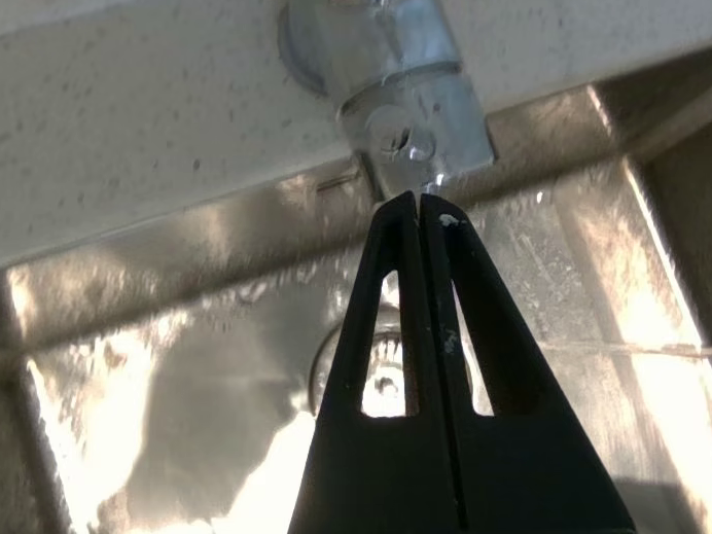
greater camera distance (the point at 97,79, the point at 194,434): the point at 194,434
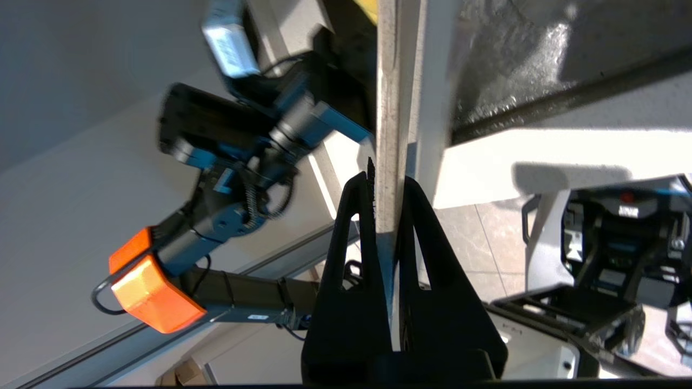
greater camera distance (the point at 59,101, the point at 592,368): the point at 59,101
